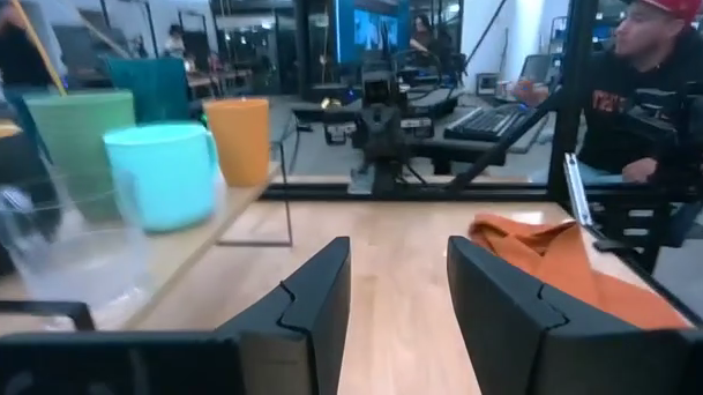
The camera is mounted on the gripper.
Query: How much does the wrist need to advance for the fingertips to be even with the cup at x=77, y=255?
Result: approx. 3.9 inches
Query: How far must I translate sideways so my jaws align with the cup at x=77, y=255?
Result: left: 7.2 inches
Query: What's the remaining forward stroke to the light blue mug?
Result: approx. 8.4 inches
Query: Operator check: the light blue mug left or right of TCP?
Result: left
